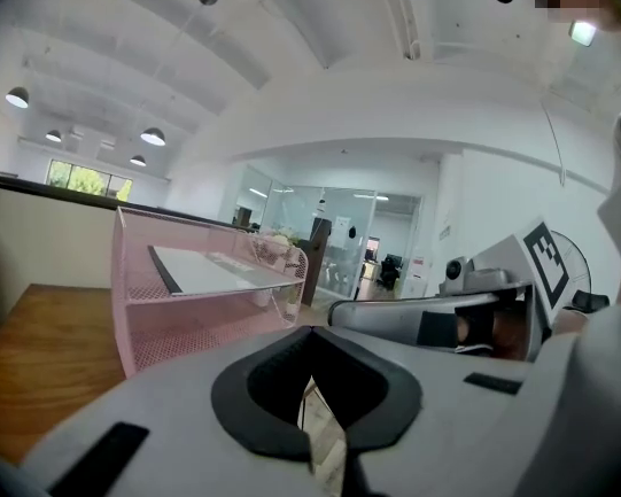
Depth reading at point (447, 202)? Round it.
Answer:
about 1.8 meters
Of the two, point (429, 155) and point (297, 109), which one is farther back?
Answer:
point (429, 155)
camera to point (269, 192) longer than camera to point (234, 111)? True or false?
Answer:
true
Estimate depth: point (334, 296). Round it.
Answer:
about 3.6 meters
